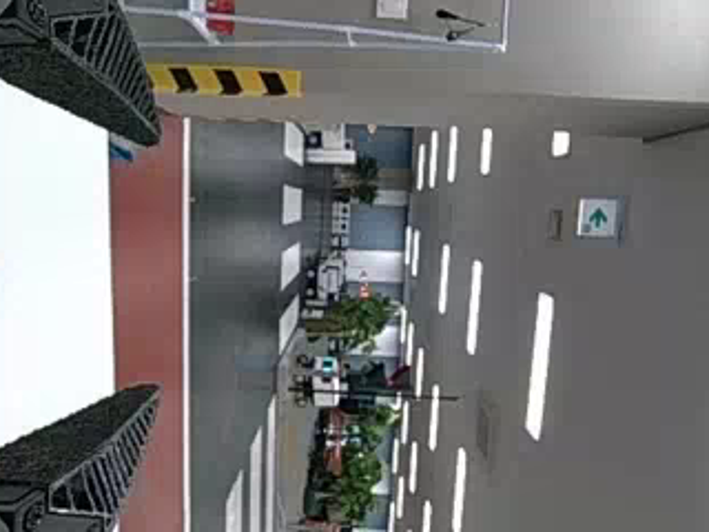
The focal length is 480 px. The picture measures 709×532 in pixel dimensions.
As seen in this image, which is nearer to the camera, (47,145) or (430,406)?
(47,145)

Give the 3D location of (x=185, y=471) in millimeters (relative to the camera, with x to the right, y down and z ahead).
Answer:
(-1128, 1364, 3170)

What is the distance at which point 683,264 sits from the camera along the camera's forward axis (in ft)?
7.80

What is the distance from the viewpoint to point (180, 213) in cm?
288.7

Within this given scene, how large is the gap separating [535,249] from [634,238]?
1619 millimetres

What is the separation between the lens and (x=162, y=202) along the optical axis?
2.60m

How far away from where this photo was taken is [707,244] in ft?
7.30

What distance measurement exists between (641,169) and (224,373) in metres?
3.39

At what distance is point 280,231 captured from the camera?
20.972 feet

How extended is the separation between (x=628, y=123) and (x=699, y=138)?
34.3 centimetres

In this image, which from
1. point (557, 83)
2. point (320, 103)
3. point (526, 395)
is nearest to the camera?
point (557, 83)

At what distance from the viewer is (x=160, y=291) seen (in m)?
2.64

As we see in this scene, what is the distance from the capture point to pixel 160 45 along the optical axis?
191.4 centimetres

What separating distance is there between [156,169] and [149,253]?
44.4cm

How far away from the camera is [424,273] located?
10.48 meters

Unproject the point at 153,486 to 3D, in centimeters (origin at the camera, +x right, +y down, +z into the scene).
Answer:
(-113.7, 125.1, 269.6)

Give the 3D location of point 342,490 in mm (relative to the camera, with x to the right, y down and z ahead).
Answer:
(-269, 4880, 10387)

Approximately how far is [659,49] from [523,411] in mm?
3444

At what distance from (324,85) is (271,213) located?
153.27 inches

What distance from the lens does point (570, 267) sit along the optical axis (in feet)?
12.08

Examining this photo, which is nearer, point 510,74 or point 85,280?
point 85,280

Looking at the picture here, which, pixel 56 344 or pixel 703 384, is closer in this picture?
pixel 56 344

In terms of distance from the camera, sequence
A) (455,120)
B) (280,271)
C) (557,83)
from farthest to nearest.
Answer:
(280,271)
(455,120)
(557,83)
